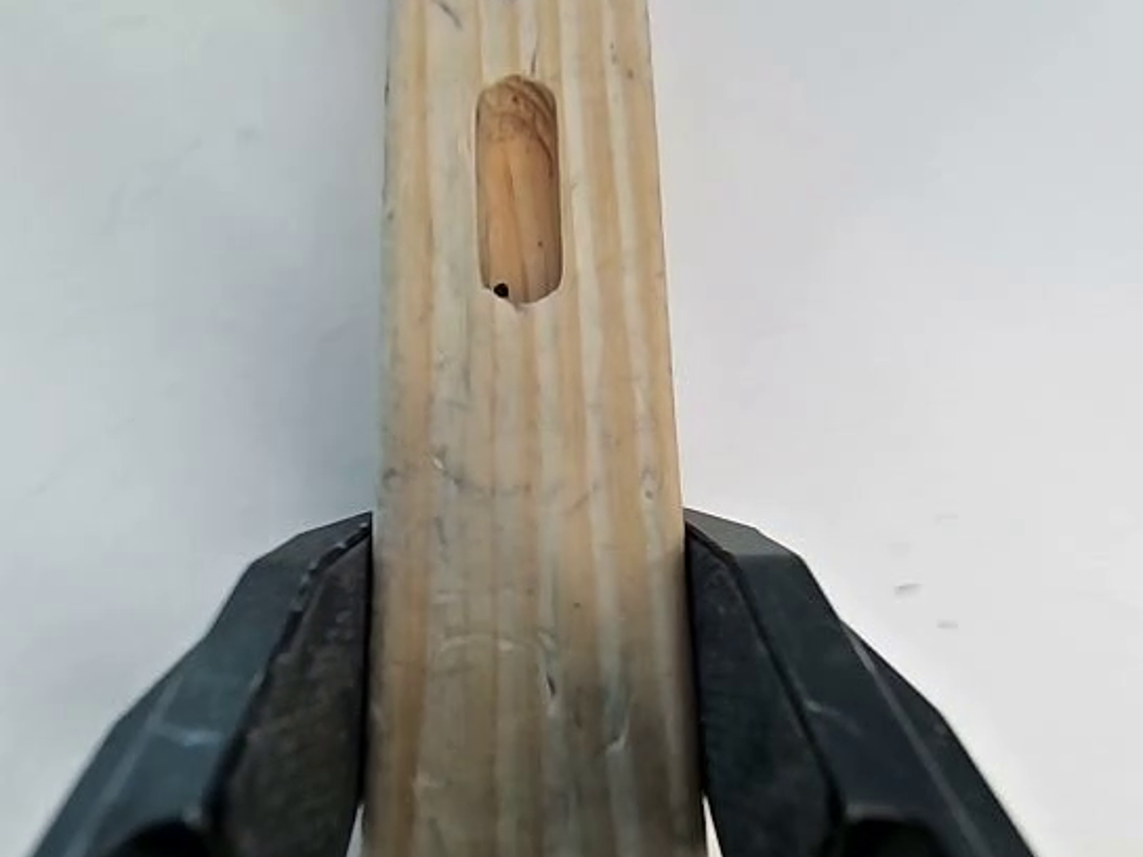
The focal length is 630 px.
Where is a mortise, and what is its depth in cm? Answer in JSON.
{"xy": [522, 185], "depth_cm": 9.5}
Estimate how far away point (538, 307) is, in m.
0.088
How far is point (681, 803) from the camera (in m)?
0.074
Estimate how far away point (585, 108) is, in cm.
9.3
